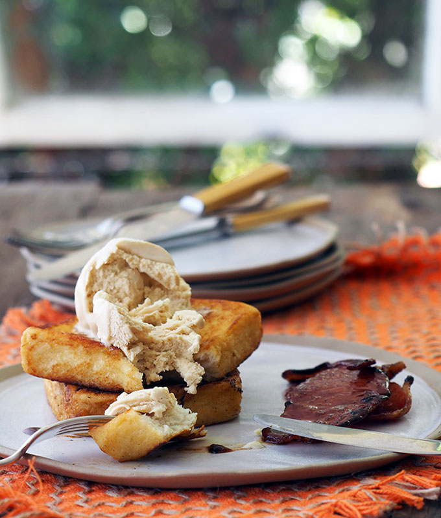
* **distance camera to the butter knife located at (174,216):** 29.8 inches
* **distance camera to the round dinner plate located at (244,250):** 29.2 inches
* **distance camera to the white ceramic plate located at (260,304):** 27.5 inches
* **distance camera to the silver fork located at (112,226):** 29.8 inches
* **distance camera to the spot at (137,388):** 19.9 inches
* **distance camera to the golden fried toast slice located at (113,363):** 20.2 inches
